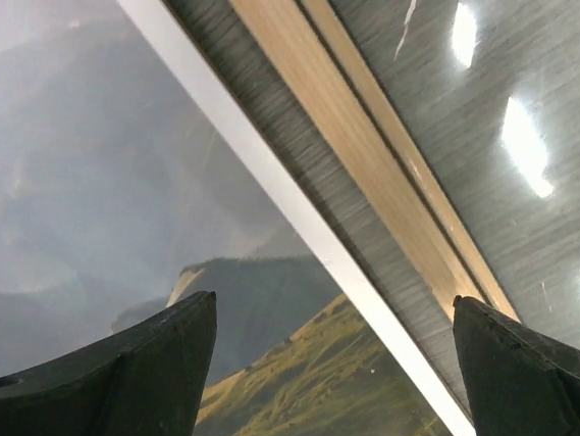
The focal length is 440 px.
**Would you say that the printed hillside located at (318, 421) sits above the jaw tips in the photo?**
No.

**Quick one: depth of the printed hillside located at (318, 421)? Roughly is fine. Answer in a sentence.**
In this image, the depth of the printed hillside located at (318, 421) is roughly 9 inches.

